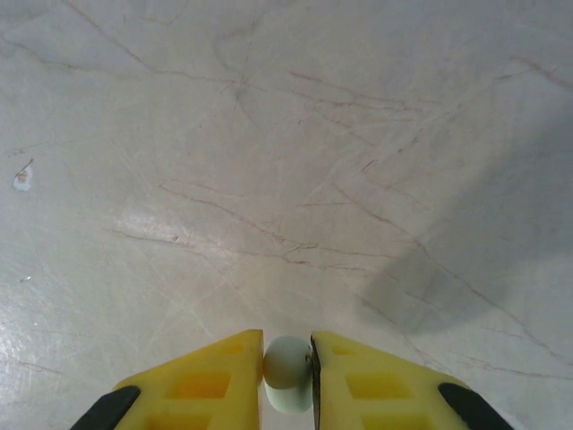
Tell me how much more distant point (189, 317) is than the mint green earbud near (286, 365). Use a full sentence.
The depth gap between the mint green earbud near (286, 365) and the farther point (189, 317) is 2.2 cm.
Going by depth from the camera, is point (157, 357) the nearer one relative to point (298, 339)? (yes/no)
No.
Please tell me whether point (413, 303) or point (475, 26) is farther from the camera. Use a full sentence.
Comparing point (413, 303) with point (475, 26), the object at greater depth is point (413, 303).
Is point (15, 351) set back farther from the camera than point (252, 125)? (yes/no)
Yes.
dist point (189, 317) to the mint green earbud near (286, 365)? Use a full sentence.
As the crow flies, point (189, 317) to the mint green earbud near (286, 365) is 3.9 cm.
